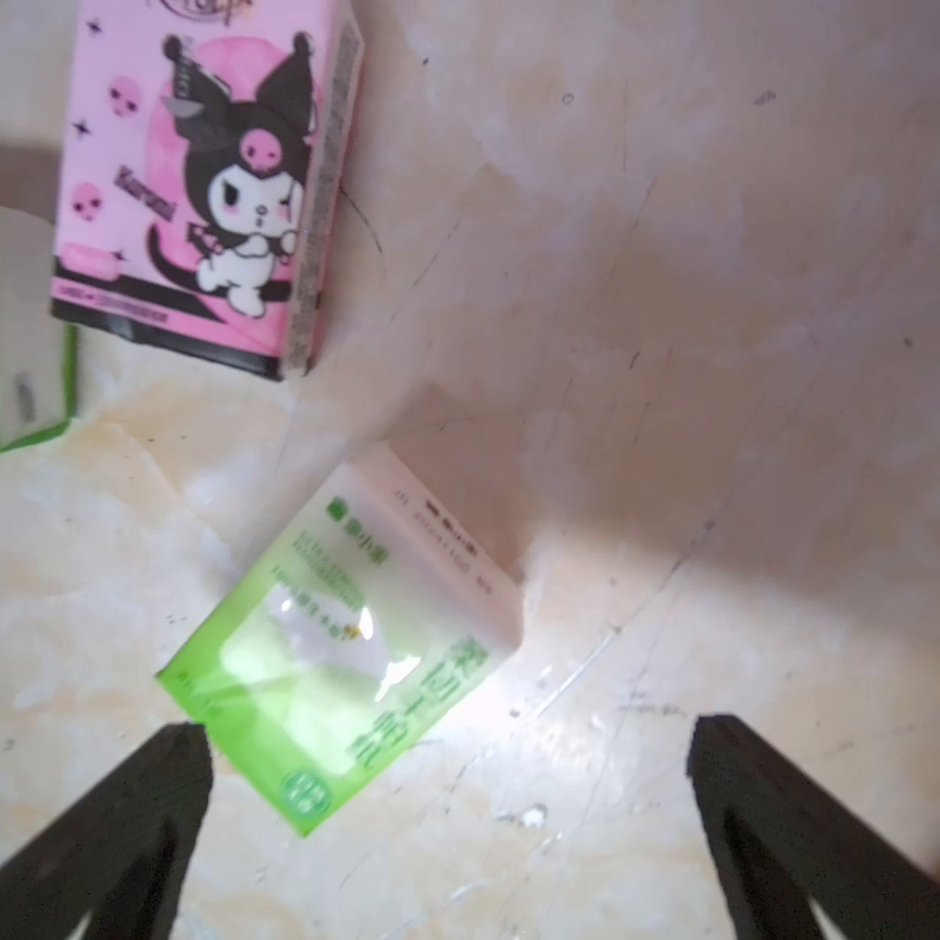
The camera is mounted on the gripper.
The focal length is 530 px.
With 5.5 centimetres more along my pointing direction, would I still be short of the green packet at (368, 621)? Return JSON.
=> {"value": false}
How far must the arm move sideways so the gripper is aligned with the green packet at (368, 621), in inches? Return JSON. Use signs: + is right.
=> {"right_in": -0.6}
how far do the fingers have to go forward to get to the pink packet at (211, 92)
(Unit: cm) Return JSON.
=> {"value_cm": 5.7}
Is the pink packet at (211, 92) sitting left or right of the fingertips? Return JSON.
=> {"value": "left"}
